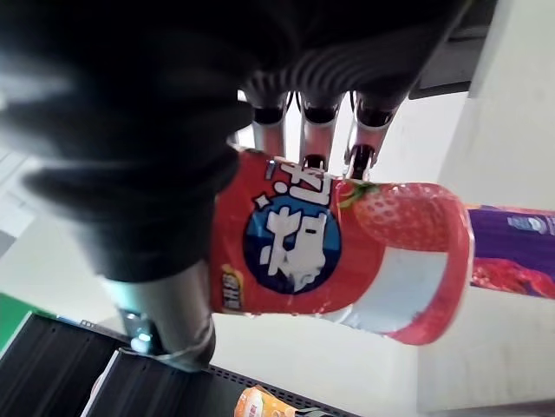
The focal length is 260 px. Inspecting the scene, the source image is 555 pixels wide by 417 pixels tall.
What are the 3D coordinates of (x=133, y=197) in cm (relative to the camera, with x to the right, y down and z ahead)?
(-2.8, -0.4, 5.4)

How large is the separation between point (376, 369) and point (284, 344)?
23.5cm

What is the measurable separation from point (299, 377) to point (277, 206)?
28.06 inches

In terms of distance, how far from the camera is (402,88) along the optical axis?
0.088 meters

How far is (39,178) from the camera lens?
0.166 feet

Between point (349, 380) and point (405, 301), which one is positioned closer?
point (405, 301)

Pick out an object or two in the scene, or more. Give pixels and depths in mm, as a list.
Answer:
- gum tub (338, 252): 87 mm

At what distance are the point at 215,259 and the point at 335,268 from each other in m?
0.040

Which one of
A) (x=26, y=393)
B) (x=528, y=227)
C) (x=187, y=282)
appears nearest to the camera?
(x=187, y=282)

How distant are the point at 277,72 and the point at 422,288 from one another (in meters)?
0.082

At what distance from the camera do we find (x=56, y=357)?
60.7 centimetres

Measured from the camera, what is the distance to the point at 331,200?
0.092m

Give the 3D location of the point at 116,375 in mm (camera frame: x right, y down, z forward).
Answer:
(-337, 347, 571)

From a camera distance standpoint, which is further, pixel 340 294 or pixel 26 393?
pixel 26 393

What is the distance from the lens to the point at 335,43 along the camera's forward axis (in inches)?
2.47

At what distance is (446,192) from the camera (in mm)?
94

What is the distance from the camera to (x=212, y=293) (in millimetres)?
90

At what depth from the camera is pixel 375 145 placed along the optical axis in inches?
5.47
